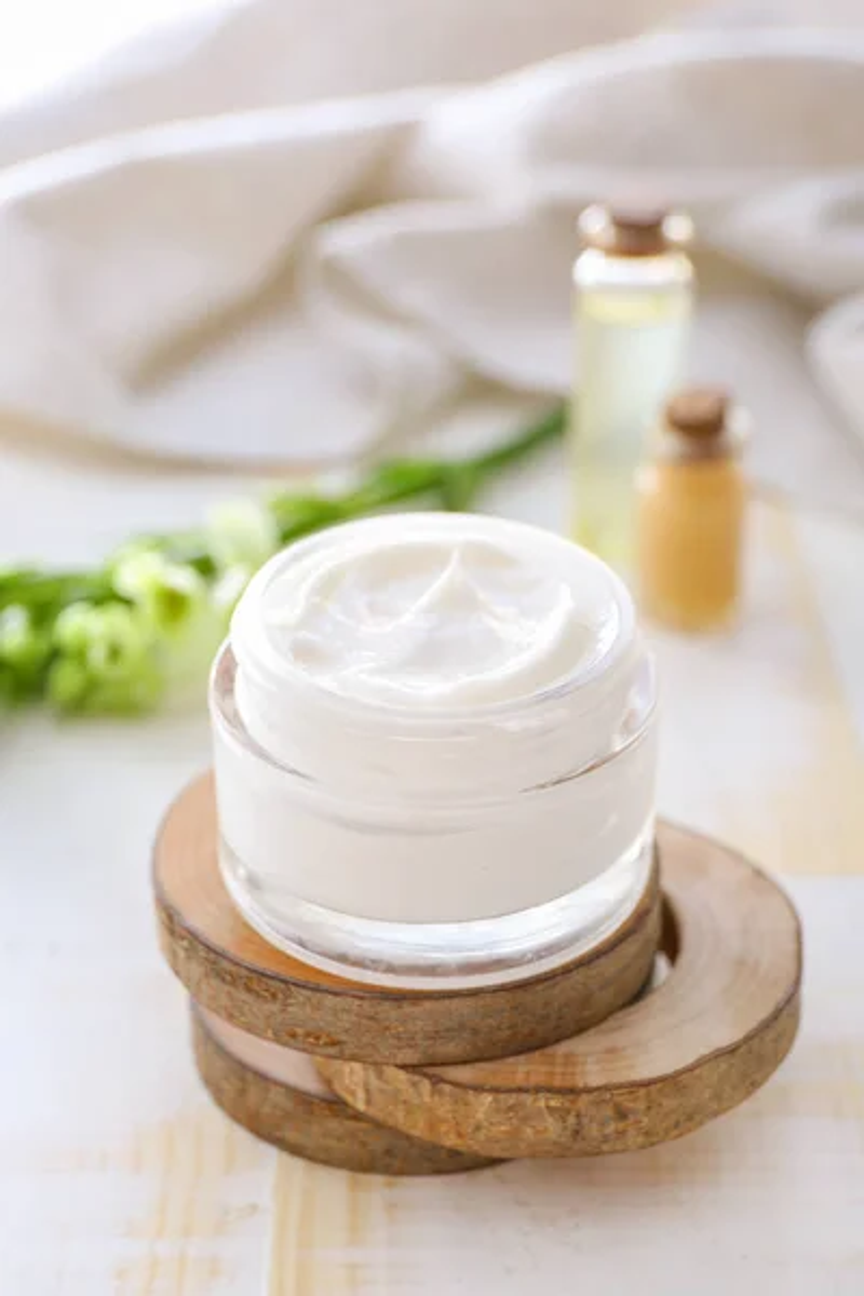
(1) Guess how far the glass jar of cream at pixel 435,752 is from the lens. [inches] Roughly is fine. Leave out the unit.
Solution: 14
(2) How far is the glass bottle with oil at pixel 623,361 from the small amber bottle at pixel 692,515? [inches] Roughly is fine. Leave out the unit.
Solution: 2
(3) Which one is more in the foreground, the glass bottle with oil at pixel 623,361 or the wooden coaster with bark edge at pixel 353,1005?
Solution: wooden coaster with bark edge
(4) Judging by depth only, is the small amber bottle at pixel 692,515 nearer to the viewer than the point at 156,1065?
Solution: no
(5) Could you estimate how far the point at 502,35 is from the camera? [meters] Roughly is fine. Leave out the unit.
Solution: 0.65
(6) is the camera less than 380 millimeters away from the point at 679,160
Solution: no
